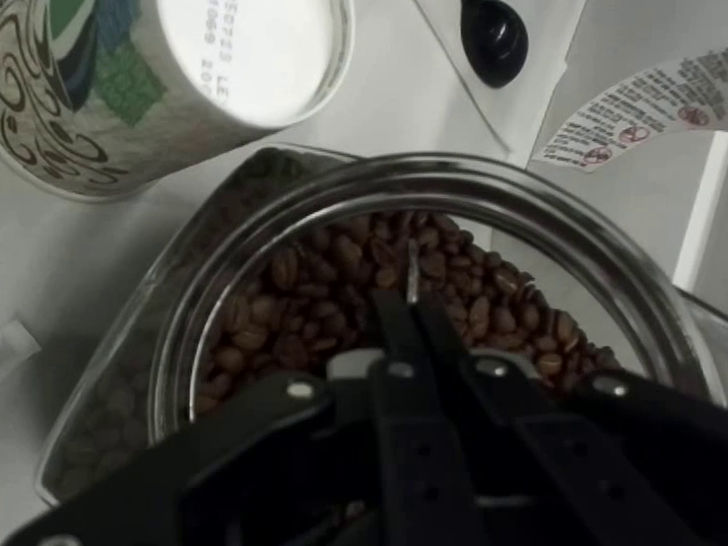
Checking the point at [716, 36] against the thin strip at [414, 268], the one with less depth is the thin strip at [414, 268].
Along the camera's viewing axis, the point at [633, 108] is 0.300 m out.
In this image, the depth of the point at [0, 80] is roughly 0.216 m.
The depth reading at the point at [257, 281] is 0.195 m.
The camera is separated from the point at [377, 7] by 0.353 m.
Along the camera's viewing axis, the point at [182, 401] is 0.162 m out.
